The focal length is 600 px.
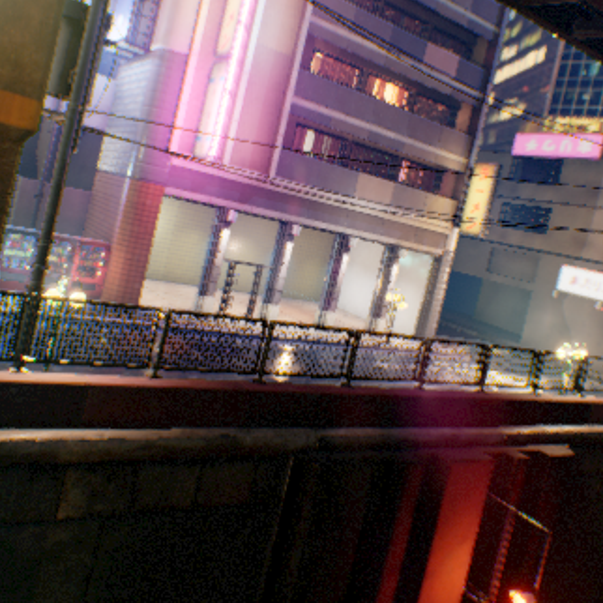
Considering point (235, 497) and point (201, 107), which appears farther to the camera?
point (201, 107)

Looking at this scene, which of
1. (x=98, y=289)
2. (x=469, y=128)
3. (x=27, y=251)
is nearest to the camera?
(x=27, y=251)

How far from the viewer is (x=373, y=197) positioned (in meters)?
25.3

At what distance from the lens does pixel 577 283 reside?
3328cm

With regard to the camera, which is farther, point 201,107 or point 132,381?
point 201,107

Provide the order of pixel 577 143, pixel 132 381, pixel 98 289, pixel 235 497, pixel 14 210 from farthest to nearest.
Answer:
1. pixel 577 143
2. pixel 14 210
3. pixel 98 289
4. pixel 235 497
5. pixel 132 381

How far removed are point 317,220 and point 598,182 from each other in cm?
1852

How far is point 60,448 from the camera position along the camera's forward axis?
9886mm

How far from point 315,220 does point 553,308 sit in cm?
1783

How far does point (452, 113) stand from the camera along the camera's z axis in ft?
94.2

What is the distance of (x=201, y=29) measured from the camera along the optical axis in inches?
771

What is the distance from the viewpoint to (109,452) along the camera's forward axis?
10341 mm

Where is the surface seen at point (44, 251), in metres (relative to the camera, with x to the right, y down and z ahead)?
(-4.21, -0.88, 9.89)

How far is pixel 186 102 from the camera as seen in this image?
20.0 metres

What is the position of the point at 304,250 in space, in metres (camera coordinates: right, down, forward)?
(0.20, -3.06, 33.25)

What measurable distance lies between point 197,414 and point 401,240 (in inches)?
690

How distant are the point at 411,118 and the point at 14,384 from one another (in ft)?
67.3

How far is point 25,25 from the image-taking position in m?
6.22

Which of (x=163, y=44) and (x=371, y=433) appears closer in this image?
(x=371, y=433)

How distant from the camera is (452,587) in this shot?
15.1 meters

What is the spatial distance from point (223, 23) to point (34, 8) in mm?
15008

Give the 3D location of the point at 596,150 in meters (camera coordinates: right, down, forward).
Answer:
(16.75, -8.69, 32.86)

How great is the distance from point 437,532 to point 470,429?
2608mm
